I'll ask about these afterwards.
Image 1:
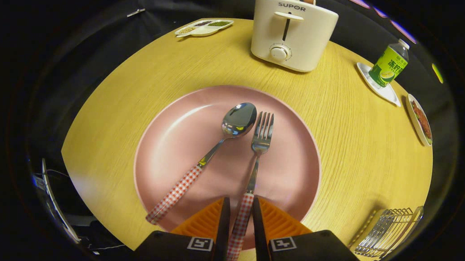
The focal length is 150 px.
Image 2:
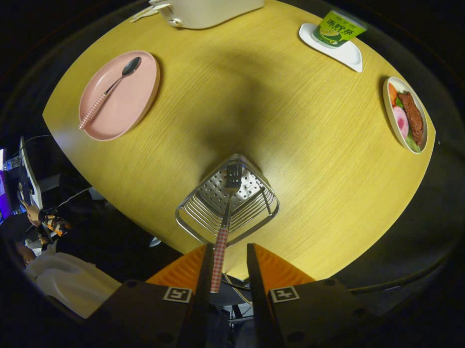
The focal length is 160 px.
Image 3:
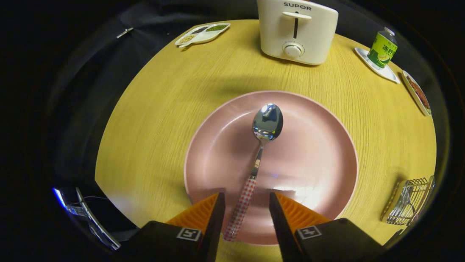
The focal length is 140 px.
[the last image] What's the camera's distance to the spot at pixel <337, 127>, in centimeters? 13.3 centimeters
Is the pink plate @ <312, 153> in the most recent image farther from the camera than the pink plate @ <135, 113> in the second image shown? No
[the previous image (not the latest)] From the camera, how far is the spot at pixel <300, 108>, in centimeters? 21.7 centimeters
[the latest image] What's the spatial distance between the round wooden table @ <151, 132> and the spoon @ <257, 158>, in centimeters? 18.3 centimeters
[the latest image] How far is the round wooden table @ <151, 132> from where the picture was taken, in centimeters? 21.1 centimeters
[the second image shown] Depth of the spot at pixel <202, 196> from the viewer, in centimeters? 25.3 centimeters
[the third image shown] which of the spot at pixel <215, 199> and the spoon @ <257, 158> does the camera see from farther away The spoon @ <257, 158>
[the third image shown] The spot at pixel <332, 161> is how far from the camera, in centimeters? 13.2 centimeters
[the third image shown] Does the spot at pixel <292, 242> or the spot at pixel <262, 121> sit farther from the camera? The spot at pixel <262, 121>
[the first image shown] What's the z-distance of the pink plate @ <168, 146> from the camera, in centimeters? 16.1 centimeters
